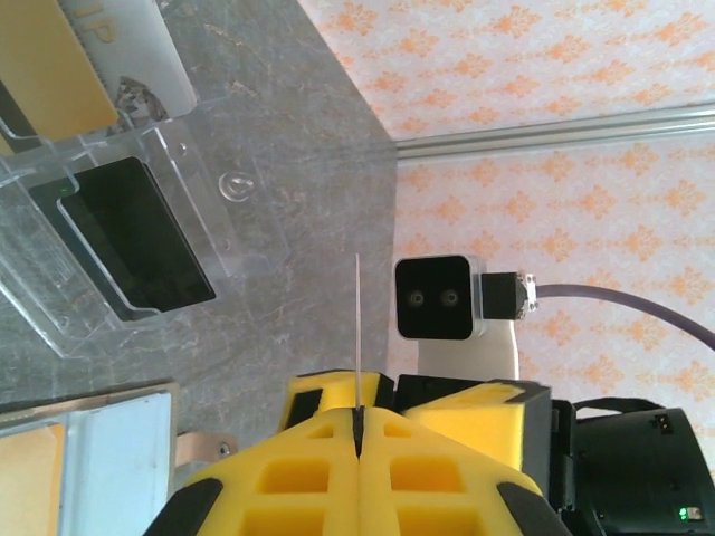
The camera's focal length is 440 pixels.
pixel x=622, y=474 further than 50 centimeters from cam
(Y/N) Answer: N
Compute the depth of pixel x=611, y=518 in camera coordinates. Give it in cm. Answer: That's 20.4 centimeters.
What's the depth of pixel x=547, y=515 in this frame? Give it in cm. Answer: Roughly 5.5 centimeters.
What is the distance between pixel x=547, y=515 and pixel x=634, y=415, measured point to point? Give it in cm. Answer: About 20.8 centimeters, straight-line.
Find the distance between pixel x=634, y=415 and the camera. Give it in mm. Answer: Around 221 millimeters.
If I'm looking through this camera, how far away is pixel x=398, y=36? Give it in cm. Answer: 57.4 centimeters from the camera.
